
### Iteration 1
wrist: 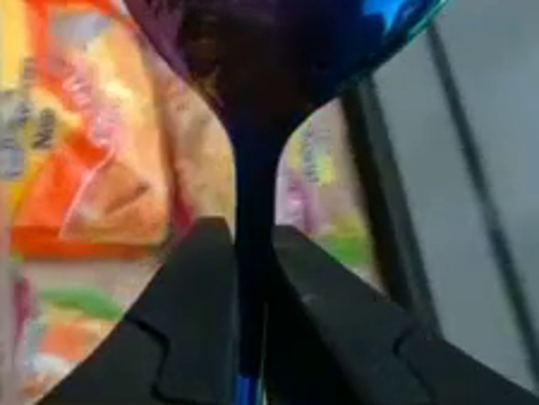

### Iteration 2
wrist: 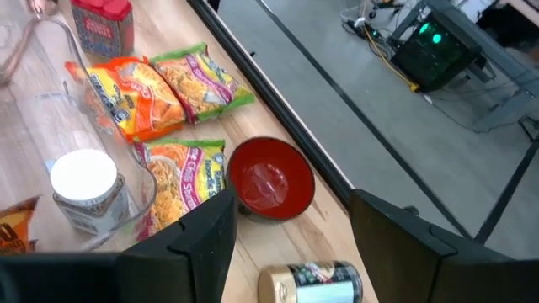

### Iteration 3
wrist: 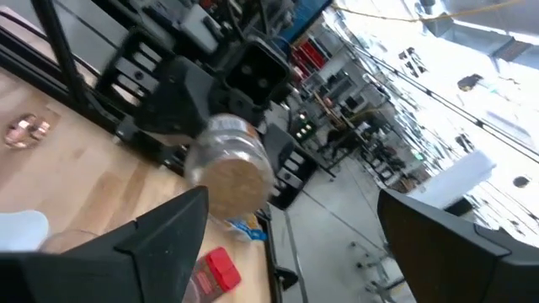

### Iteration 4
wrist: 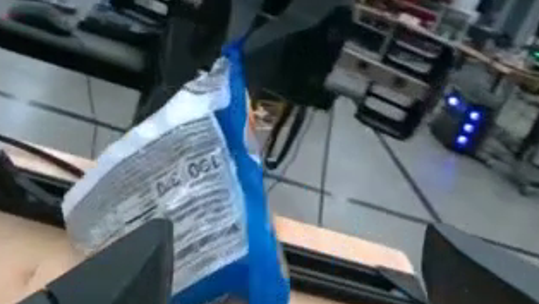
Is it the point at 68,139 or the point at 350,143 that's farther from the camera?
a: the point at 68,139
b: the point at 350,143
b
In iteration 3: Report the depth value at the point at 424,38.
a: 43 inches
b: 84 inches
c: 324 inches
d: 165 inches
d
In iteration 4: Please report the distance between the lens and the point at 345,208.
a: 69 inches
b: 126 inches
b
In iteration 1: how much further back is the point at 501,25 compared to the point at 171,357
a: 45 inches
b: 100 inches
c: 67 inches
b
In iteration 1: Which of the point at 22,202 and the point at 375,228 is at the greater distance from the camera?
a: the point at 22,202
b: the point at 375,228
b
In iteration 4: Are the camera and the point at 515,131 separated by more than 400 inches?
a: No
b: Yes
a
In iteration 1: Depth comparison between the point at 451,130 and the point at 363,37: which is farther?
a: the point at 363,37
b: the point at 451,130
b
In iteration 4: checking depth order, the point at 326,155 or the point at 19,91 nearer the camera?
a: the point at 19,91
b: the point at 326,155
a
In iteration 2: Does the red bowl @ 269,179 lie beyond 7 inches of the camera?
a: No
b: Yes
b
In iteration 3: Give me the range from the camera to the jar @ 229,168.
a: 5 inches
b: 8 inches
a
